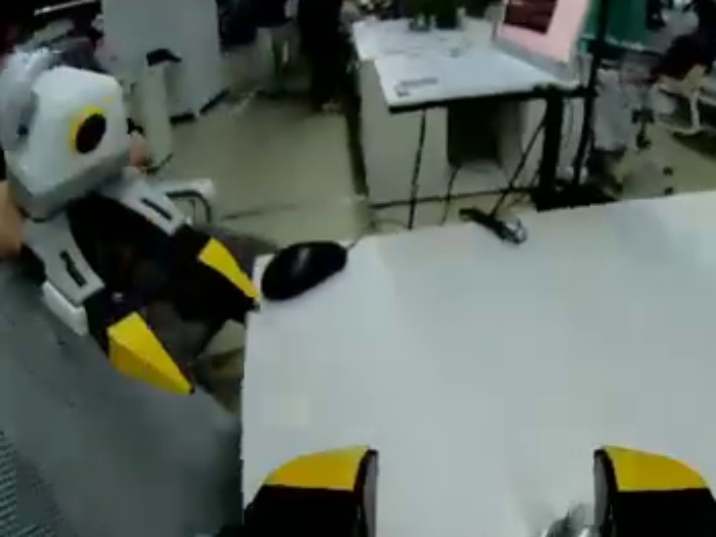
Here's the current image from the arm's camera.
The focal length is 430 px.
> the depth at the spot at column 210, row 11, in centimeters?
418.5 centimeters
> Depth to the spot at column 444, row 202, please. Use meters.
2.285 meters
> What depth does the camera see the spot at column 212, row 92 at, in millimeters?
4670 millimeters
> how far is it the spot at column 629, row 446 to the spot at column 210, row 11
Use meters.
5.380 meters
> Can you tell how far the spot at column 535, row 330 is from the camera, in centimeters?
40.1 centimeters
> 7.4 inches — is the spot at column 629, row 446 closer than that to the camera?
no
